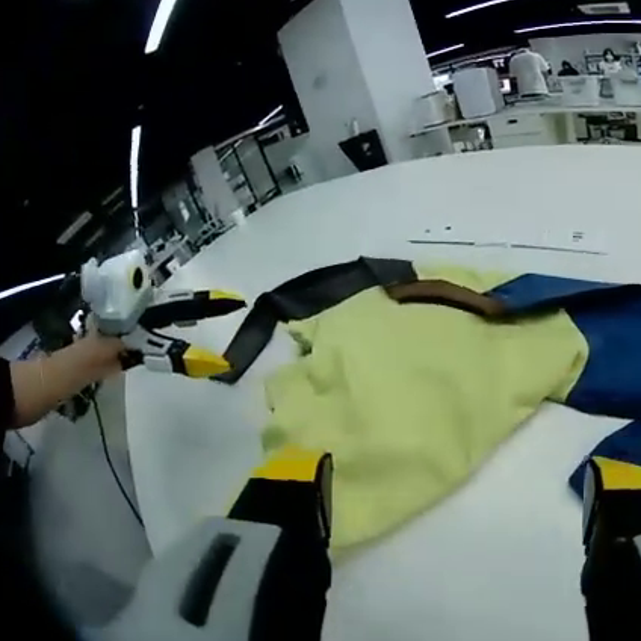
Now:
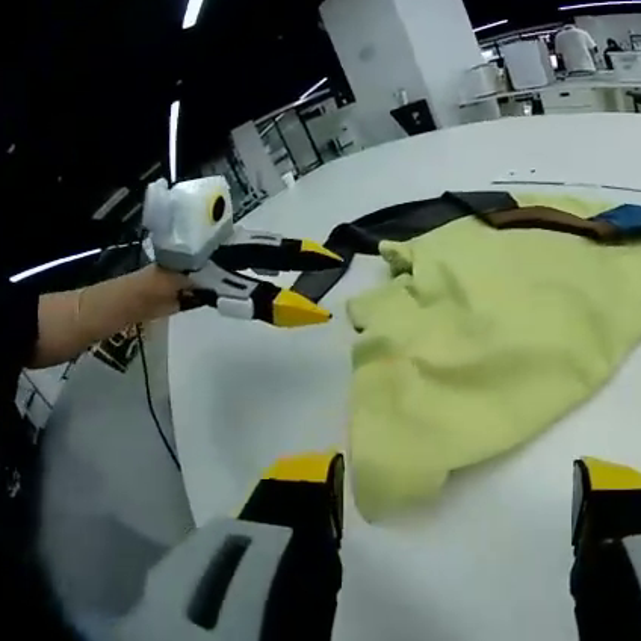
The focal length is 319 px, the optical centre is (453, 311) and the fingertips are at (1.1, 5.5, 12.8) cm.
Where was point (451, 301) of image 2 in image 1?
[342, 390]
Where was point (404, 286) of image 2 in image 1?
[305, 369]
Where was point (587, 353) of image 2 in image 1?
[449, 451]
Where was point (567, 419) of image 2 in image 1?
[421, 517]
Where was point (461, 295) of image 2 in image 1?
[348, 385]
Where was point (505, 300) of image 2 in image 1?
[388, 390]
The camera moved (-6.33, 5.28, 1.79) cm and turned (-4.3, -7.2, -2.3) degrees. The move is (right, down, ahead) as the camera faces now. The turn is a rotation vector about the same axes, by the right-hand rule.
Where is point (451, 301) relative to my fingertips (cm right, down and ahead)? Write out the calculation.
Same point in image 1: (342, 390)
Lens distortion: too large to triangulate
Estimated depth ~ 24.9 cm
Right of the camera = (x - centre x) * depth / focal length = (451 - 453) * 24.9 / 319 = -0.2 cm
Down from the camera = (y - centre y) * depth / focal length = (301 - 311) * 24.9 / 319 = -0.8 cm
From the fingertips = (right, down, depth) - fingertips = (-0.2, -0.8, 24.9) - (1.1, 5.5, 12.8) = (-1.3, -6.3, 12.1) cm
If I closed now, would that point be between the fingertips? no
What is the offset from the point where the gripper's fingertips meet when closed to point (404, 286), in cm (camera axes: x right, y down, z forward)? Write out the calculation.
Same point in image 1: (305, 369)
Lens distortion: too large to triangulate
Estimated depth ~ 28.3 cm
Right of the camera = (x - centre x) * depth / focal length = (404 - 453) * 28.3 / 319 = -4.3 cm
Down from the camera = (y - centre y) * depth / focal length = (286 - 311) * 28.3 / 319 = -2.2 cm
From the fingertips = (right, down, depth) - fingertips = (-4.3, -2.2, 28.3) - (1.1, 5.5, 12.8) = (-5.4, -7.7, 15.5) cm
If I closed now, would that point be between the fingertips? no
